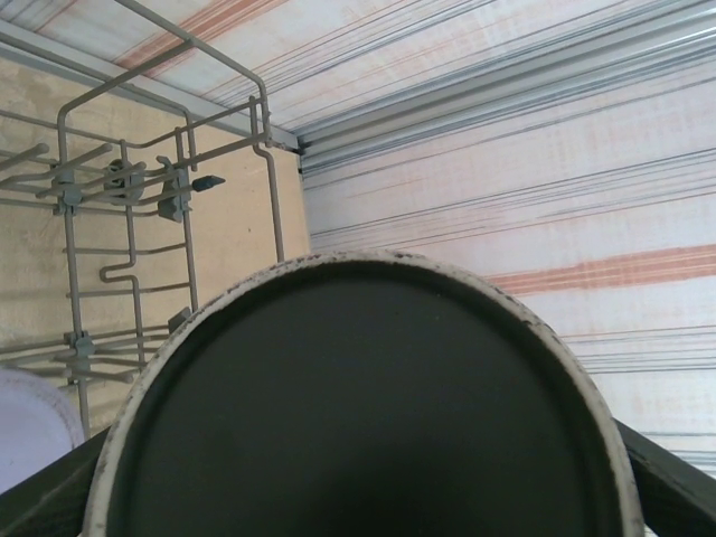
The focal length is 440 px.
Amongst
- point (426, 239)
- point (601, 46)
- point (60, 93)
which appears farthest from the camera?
point (426, 239)

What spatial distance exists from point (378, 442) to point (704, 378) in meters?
0.57

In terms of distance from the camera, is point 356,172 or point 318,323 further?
point 356,172

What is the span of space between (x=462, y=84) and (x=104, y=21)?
0.40 meters

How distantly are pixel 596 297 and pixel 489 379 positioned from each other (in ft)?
1.70

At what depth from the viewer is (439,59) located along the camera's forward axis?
1.630 ft

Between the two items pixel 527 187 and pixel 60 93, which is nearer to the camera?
pixel 60 93

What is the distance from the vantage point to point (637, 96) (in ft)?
1.63

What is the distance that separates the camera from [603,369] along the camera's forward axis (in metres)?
0.53

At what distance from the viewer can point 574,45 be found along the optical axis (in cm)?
49.8

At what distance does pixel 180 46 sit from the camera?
23.2 cm

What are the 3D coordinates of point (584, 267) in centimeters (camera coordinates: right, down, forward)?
(28.3, 0.3, 53.2)

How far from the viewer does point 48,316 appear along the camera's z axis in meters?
0.30

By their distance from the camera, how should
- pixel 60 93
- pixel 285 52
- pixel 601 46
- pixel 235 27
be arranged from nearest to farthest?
pixel 60 93 < pixel 235 27 < pixel 285 52 < pixel 601 46

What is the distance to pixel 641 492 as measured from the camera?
76 mm

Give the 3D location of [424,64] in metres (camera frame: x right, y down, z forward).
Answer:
(0.083, -0.234, 0.504)

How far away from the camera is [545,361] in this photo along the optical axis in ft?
0.27

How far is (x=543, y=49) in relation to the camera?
1.657 ft

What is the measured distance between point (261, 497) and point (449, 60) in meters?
0.52

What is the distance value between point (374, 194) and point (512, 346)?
22.59 inches

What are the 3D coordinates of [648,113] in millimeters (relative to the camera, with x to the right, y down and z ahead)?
(338, -174, 494)

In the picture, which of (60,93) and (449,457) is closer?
(449,457)
